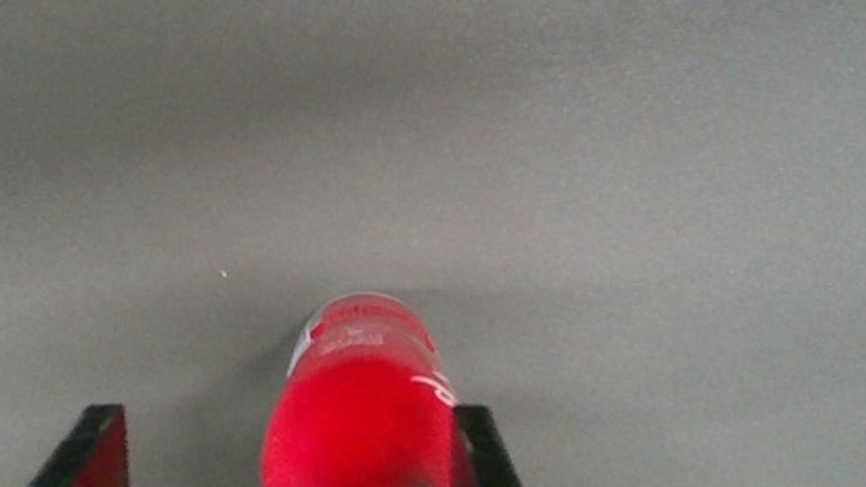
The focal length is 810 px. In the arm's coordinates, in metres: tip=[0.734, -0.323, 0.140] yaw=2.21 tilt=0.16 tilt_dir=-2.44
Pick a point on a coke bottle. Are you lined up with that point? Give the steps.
Coke bottle: at (361, 464)
Spot straight below the gripper: (290, 388)
Error right in the picture ~ 0.016 m
Error up in the picture ~ -0.007 m
Picture right, in the arm's axes = (cos(yaw), sin(yaw)) = (cos(2.21), sin(2.21)) = (-0.597, 0.803)
Picture up, in the arm's axes = (-sin(yaw), cos(yaw)) = (-0.803, -0.597)
Move = error right * picture right + error up * picture up = 0.016 * (-0.597, 0.803) + (-0.007) * (-0.803, -0.597) = (-0.004, 0.017) m
New position = tip + move = (0.734, -0.323) + (-0.004, 0.017) = (0.730, -0.306) m
Length of the move = sqrt((-0.004)**2 + 0.017**2) = 0.017 m
Lined up (within 0.02 m)? 0.017 < 0.02, so yes
